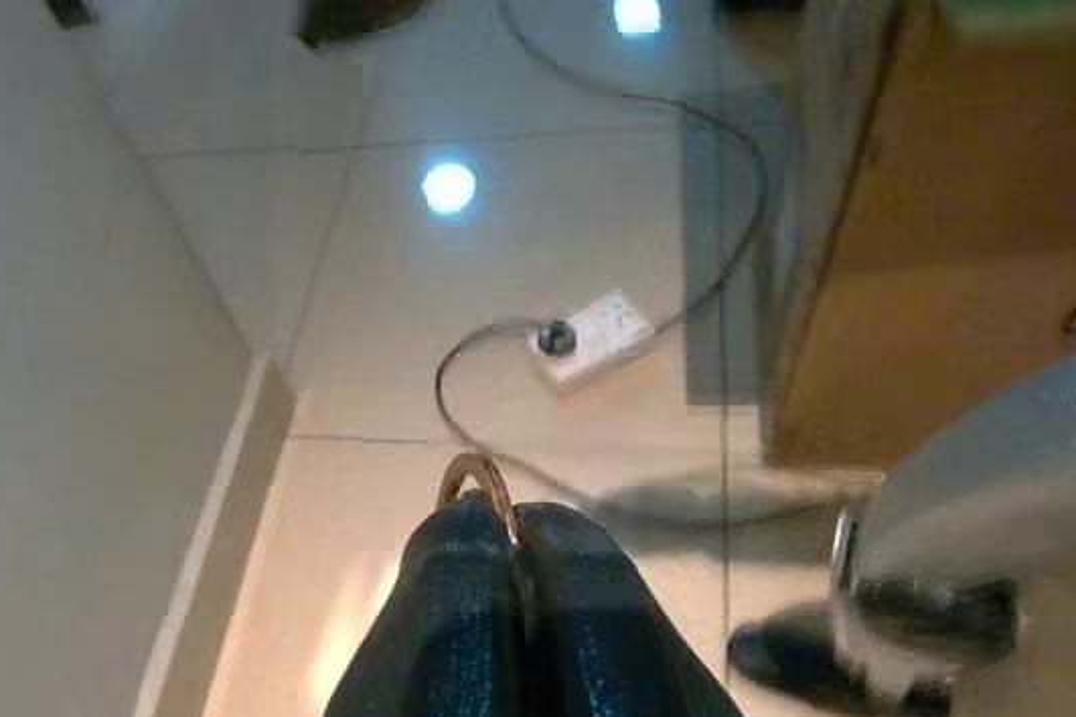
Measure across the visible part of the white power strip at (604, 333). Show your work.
Physical span ≈ 13.0 cm
Edges: (542, 367), (640, 314)
Apparent span = √((640 − 542)² + (367 − 314)²) = 111 px
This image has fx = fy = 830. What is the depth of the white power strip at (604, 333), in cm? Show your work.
Depth = focal length × physical span / apparent span = 830 × 13.0 / 111 = 97.2 cm
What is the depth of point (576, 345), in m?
0.955
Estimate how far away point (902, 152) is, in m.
0.491
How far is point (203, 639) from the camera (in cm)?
85.2
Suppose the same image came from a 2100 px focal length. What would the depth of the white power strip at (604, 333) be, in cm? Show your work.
Depth = focal length × physical span / apparent span = 2100 × 13.0 / 111 = 245.9 cm
